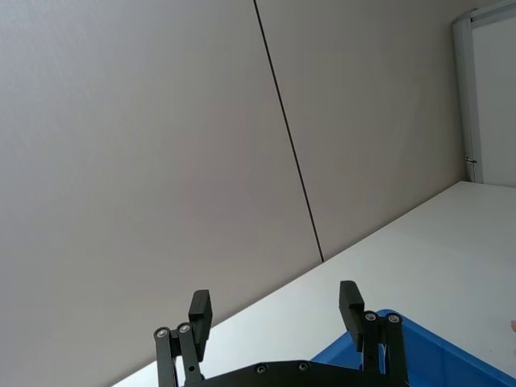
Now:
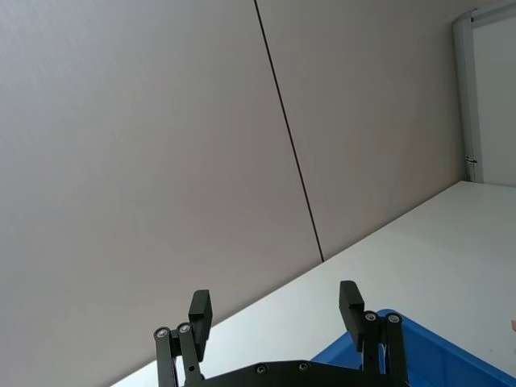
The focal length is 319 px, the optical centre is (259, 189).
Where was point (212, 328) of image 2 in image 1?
[212, 328]
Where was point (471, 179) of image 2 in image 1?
[471, 179]
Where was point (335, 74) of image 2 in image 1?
[335, 75]
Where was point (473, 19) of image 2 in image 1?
[473, 20]
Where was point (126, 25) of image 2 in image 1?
[126, 27]
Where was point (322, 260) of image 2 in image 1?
[322, 260]
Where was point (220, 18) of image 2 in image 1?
[220, 19]
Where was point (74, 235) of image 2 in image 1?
[75, 236]
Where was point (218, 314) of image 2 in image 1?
[218, 315]
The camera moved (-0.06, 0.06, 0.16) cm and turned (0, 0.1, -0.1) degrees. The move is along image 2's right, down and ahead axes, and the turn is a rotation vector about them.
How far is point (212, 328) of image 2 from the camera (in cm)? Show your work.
In image 1: (212, 328)
Lens distortion: small
Without the rotation = (212, 328) rotated by (0, -0.1, 0.1) degrees = (211, 328)
Shift in x = 211 - 212 = -1 px, too small to triangulate
Depth ~ 51.1 cm
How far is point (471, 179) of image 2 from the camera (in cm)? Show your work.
In image 1: (471, 179)
Lens distortion: small
Without the rotation = (471, 179) rotated by (0, -0.1, 0.1) degrees = (470, 179)
Shift in x = 470 - 471 = -1 px, too small to triangulate
Depth ~ 75.2 cm
